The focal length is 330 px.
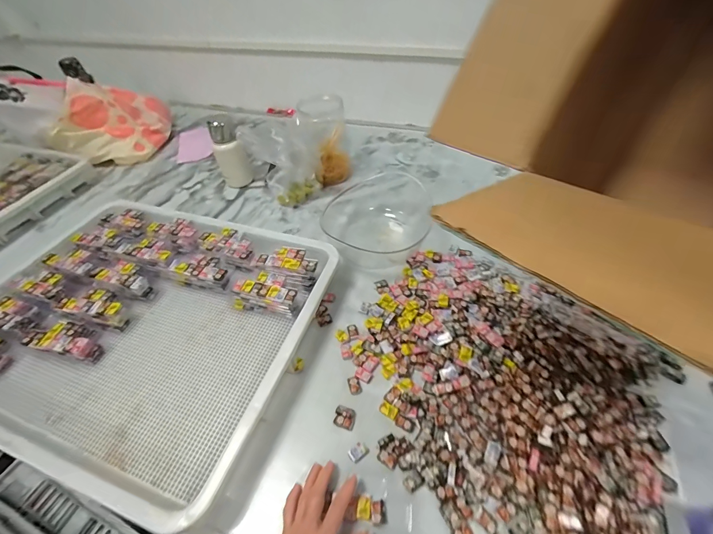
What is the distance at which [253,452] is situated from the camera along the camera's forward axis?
47.5 centimetres

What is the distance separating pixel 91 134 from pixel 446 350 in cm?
116.8

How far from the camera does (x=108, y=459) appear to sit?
466mm

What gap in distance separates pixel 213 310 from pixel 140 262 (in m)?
0.189

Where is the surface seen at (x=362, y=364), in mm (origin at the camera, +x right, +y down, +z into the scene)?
(10, 163, 554)

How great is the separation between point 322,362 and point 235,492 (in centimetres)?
21.3

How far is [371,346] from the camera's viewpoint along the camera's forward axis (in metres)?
0.566

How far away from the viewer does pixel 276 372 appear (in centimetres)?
49.0

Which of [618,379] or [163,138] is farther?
[163,138]

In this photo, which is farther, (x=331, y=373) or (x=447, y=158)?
(x=447, y=158)

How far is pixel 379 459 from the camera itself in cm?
45.8

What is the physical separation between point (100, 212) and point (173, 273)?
0.305m

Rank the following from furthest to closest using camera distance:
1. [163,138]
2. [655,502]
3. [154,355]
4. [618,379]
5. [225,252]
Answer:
[163,138]
[225,252]
[154,355]
[618,379]
[655,502]

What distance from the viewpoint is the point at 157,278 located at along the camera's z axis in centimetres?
65.5

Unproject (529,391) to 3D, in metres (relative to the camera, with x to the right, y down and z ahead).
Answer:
(0.254, 0.183, 0.486)

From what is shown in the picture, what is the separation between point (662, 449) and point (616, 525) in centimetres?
12.9

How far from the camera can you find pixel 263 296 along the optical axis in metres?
0.582

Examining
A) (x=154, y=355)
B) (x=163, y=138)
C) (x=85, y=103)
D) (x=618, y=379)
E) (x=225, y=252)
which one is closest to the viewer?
(x=618, y=379)

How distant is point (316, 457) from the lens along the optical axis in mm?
478

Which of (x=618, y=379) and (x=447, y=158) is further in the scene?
(x=447, y=158)

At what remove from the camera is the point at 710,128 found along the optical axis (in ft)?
1.464

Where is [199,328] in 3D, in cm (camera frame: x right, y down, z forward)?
(-28.4, 11.2, 60.2)

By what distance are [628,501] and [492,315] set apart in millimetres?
284
